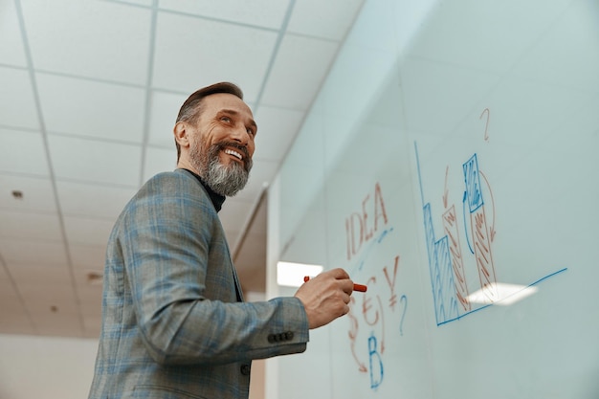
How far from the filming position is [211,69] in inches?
105

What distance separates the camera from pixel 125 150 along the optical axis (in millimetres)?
3279

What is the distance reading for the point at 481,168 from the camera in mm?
1247

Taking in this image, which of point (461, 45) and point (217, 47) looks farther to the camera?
point (217, 47)

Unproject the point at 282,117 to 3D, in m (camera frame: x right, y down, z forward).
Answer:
(-0.09, -0.45, 3.04)

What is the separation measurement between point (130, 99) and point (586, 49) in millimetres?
2324

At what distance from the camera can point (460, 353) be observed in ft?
4.13

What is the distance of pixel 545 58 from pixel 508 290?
0.46 meters

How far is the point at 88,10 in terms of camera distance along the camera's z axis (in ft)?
7.59

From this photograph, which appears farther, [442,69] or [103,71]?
[103,71]

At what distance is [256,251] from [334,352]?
263cm

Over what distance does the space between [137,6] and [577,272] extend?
2.01 meters

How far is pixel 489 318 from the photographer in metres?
1.17

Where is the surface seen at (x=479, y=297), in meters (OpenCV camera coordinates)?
(0.39, 0.21, 1.21)

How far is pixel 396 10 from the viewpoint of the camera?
6.33ft

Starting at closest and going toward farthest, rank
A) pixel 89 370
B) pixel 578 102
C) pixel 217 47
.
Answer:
pixel 578 102 → pixel 217 47 → pixel 89 370

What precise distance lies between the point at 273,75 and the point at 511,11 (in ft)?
5.33

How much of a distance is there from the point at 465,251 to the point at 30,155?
2.82 meters

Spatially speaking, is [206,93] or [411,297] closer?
[206,93]

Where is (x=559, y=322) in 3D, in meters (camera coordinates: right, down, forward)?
(0.45, 0.21, 0.96)

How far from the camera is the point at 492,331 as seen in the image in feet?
3.78

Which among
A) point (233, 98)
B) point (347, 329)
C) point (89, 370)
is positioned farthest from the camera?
point (89, 370)

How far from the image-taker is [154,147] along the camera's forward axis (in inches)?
128
